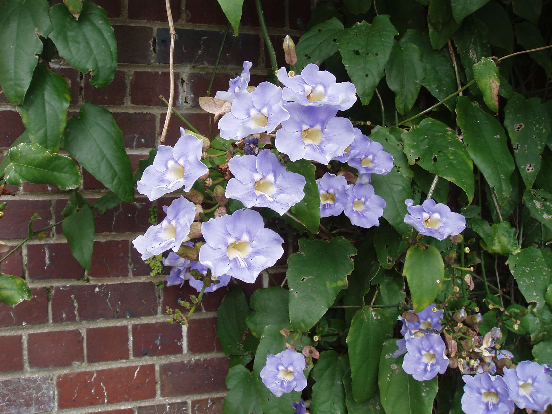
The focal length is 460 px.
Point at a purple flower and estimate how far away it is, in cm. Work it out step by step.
Position in the image: (239, 245)
Edge pixels: (201, 246), (283, 249)
Size in pixels = sqrt((283 - 201)^2 + (249 - 246)^2) = 82 px
True size ≈ 9.7 cm
Depth = focal length * true size / size in pixels = 460 * 9.7 / 82 = 54.4 cm
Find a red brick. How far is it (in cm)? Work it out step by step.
Position in the image: (104, 301)
Edge pixels: (52, 305), (157, 298)
Size in pixels = sqrt((157 - 52)^2 + (305 - 298)^2) = 105 px
True size ≈ 19.1 cm
Depth = focal length * true size / size in pixels = 460 * 19.1 / 105 = 83.7 cm
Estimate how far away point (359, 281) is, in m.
0.79
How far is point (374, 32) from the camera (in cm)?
72.3
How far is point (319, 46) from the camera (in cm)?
74.7
